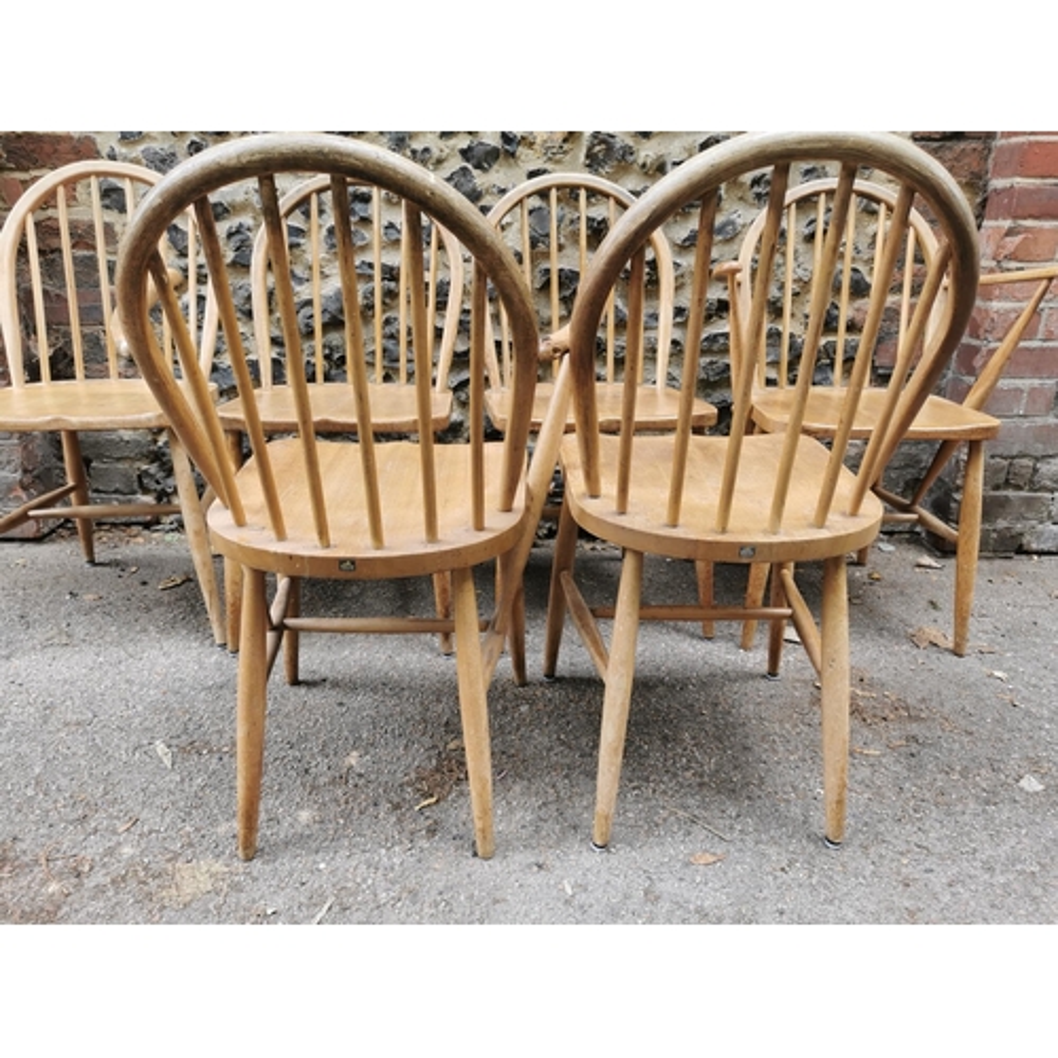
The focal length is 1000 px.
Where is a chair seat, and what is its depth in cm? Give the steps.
Location: (705, 502)
Opposite edges: (566, 489), (879, 515)
Apparent size = √((879 − 566)² + (515 − 489)²) = 314 px
Physical size ≈ 37.2 cm
Distance = focal length × physical size ÷ apparent size = 1000 × 37.2 ÷ 314 = 118.5 cm
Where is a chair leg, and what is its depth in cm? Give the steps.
Location: (618, 695)
Opposite edges: (599, 847), (633, 551)
Apparent size = √((633 − 599)² + (847 − 551)²) = 298 px
Physical size ≈ 36.6 cm
Distance = focal length × physical size ÷ apparent size = 1000 × 36.6 ÷ 298 = 122.8 cm
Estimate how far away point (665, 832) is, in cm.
129.4
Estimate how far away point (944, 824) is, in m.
1.308
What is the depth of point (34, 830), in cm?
127.8
